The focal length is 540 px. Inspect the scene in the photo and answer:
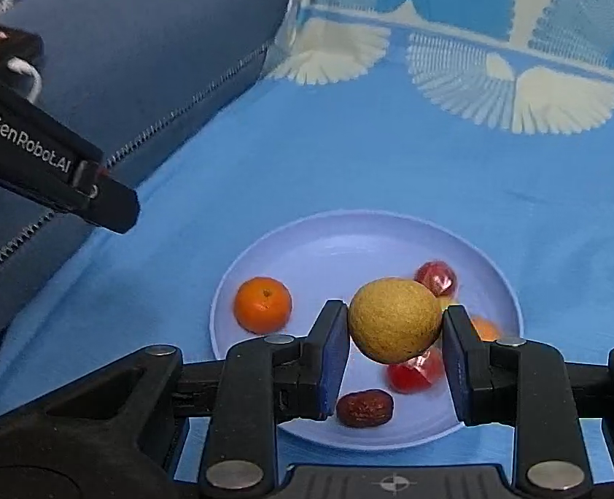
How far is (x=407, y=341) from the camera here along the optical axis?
0.437 ft

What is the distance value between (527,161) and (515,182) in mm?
38

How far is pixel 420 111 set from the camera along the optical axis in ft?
1.877

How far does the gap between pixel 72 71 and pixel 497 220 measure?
370mm

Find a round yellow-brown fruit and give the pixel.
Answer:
[394, 319]

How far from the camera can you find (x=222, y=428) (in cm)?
7.4

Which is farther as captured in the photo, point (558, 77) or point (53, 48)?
point (558, 77)

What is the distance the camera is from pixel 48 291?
376 millimetres

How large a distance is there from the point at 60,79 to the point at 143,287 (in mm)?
170

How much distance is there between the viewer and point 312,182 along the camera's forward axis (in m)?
0.486

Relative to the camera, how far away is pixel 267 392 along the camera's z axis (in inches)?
3.30

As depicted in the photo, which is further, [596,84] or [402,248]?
[596,84]

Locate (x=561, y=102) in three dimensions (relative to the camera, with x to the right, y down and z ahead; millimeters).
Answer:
(290, -166, 562)

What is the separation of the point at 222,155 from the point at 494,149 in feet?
0.872

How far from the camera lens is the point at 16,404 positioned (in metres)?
0.312

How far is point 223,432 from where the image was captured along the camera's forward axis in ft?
0.241

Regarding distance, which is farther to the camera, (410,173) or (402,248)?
(410,173)

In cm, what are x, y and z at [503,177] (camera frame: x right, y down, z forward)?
(18.0, -6.5, 47.8)
